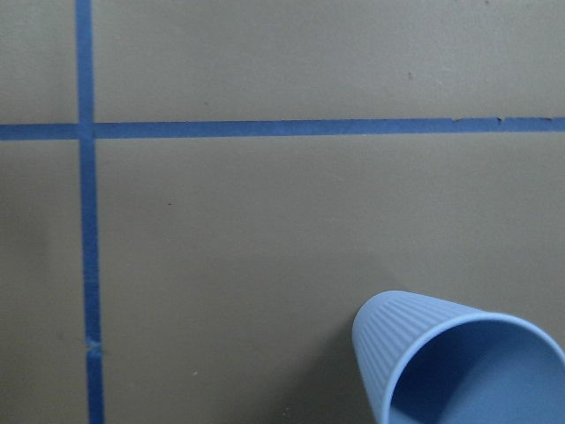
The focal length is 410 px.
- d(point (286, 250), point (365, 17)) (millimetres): 158
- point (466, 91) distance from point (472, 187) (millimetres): 63
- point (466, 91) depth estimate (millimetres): 270
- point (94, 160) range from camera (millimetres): 255
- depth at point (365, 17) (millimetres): 264
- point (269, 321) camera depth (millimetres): 265
